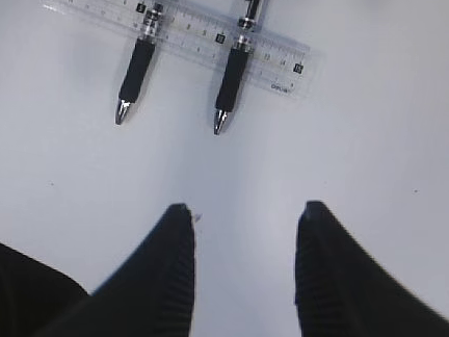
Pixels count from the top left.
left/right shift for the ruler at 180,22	left by 3cm
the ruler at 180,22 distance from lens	31cm
